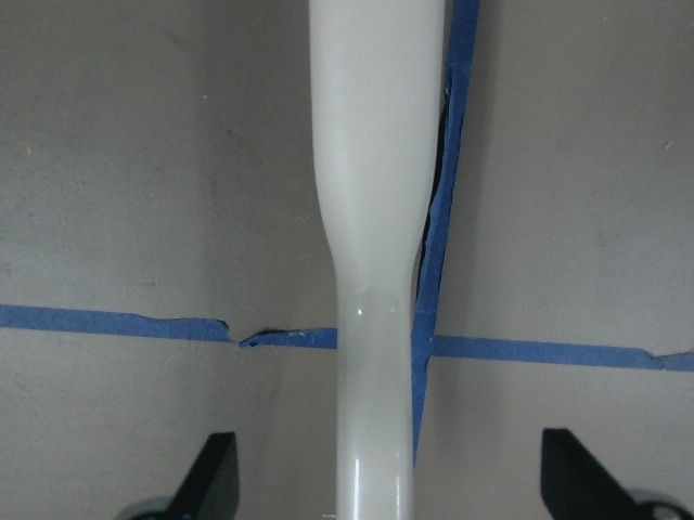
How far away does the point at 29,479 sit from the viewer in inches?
8.77

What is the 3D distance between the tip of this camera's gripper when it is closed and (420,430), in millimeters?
76

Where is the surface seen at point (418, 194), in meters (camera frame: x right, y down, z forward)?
(0.019, -0.019, 0.151)

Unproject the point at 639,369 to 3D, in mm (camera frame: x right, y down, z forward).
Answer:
(132, 52, 231)

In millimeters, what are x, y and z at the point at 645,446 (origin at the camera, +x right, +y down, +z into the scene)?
(141, 92, 241)

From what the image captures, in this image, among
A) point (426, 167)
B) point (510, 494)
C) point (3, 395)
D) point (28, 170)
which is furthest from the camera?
point (510, 494)

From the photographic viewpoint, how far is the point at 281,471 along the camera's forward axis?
23.1 centimetres

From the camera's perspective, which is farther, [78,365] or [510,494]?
[510,494]

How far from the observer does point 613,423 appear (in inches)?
9.30

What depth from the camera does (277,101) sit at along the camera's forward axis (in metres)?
0.193

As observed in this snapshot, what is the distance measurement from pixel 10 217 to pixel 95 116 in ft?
0.175

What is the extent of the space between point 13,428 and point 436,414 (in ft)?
0.611

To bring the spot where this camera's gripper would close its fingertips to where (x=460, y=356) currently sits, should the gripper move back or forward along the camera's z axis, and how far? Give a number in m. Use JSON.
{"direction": "forward", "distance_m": 0.063}

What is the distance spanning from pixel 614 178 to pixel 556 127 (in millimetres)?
34

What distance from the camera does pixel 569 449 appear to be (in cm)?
13.0

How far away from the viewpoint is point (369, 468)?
0.150 metres

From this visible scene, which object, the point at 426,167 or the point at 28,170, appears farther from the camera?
the point at 28,170

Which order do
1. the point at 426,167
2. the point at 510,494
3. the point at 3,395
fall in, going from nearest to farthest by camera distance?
1. the point at 426,167
2. the point at 3,395
3. the point at 510,494

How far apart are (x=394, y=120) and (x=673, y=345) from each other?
17.8cm

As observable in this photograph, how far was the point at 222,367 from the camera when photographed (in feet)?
0.712

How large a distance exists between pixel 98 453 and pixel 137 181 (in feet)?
0.405

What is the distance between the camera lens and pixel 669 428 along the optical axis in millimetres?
239

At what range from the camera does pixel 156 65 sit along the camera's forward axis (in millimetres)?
187

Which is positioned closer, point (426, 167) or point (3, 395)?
point (426, 167)

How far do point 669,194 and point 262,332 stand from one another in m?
0.183

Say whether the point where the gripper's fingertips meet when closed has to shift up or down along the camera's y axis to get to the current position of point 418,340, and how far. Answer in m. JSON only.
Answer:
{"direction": "up", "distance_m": 0.023}

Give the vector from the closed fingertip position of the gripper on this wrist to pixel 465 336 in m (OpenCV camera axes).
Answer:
(0.039, -0.025, 0.061)
